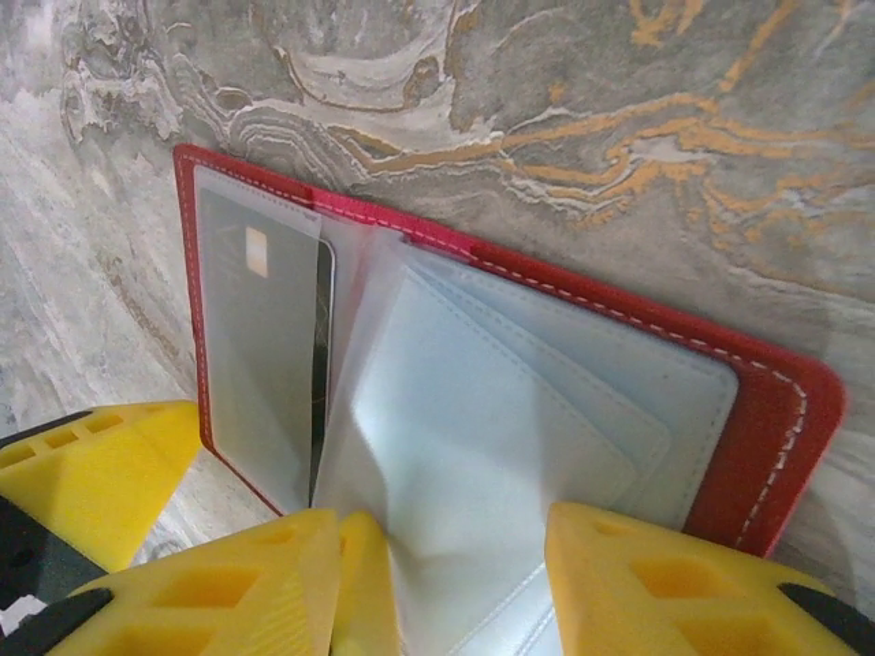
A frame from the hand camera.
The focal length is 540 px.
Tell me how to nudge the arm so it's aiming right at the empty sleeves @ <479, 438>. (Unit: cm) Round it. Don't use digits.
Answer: right one centimetre / up one centimetre
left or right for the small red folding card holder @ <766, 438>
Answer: right
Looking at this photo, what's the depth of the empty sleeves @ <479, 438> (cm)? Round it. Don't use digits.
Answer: ten centimetres
